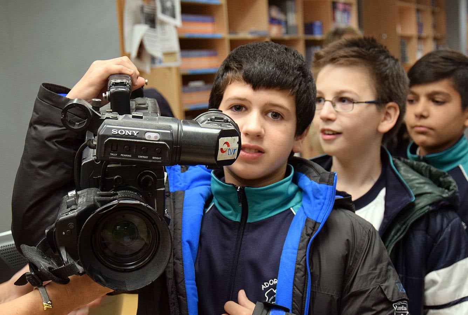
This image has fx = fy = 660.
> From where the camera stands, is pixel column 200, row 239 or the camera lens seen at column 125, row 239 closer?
camera lens seen at column 125, row 239
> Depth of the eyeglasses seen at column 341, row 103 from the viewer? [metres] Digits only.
1.54
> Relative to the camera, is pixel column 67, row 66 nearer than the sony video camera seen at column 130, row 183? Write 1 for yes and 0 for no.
0
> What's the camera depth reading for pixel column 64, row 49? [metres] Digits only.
1.74
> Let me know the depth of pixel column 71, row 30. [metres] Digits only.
1.78
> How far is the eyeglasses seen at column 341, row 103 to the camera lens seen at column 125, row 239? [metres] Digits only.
0.75
